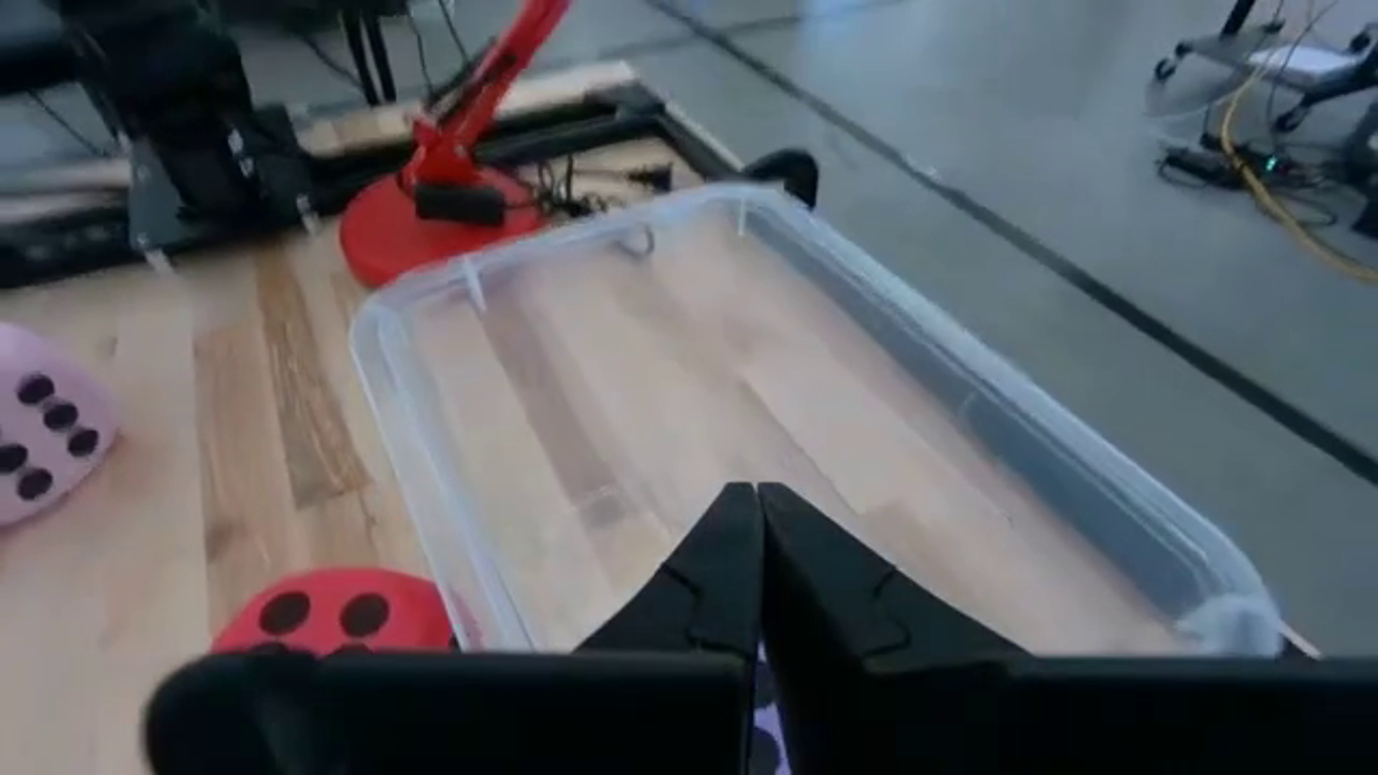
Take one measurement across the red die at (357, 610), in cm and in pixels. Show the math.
Real size ≈ 7.0 cm
Edges: (236, 617), (442, 606)
Apparent size = √((442 − 236)² + (617 − 606)²) = 206 px
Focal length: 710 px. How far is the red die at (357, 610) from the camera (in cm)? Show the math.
Depth = focal length × real size / apparent size = 710 × 7.0 / 206 = 24.1 cm
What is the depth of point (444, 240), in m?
0.499
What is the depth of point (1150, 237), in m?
2.055
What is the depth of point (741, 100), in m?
2.677
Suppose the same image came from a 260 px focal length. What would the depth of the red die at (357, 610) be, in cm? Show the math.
Depth = focal length × real size / apparent size = 260 × 7.0 / 206 = 8.8 cm
